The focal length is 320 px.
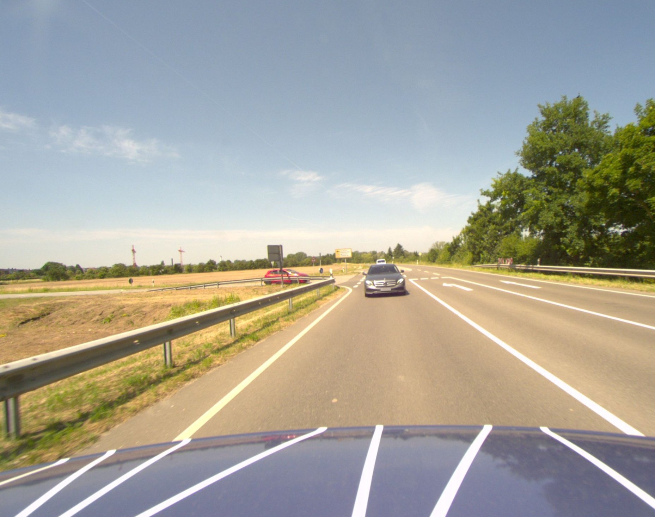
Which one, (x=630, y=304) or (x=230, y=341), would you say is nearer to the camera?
(x=230, y=341)

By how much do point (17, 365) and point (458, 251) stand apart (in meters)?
53.1

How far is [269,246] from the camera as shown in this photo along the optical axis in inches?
1011

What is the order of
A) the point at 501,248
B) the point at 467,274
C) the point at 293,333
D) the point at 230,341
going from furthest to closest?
the point at 501,248, the point at 467,274, the point at 293,333, the point at 230,341

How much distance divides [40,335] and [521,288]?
94.5 feet

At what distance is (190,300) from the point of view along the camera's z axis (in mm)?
25976

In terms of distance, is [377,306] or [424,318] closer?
[424,318]

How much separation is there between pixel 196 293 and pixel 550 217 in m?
27.1

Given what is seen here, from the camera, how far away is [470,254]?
154 feet

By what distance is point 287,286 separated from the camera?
88.6 feet

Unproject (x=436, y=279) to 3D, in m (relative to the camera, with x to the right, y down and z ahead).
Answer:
(8.56, 1.61, 23.69)

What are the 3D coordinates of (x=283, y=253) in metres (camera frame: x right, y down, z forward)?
(-3.25, -0.37, 26.99)

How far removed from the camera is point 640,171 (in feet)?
37.6

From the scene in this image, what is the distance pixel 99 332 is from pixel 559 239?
3172 centimetres

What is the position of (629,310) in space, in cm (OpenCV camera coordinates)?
(849, 147, 768)

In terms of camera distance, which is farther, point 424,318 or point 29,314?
point 29,314

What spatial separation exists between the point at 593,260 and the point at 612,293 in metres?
8.35

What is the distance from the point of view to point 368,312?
10.7 metres

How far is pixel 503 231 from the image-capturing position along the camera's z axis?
37.7 m

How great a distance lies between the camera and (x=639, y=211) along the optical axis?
46.6ft

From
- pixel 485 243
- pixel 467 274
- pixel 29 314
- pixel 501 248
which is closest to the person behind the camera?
pixel 467 274

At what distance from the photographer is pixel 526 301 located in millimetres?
10229

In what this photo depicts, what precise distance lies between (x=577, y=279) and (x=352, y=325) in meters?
15.2
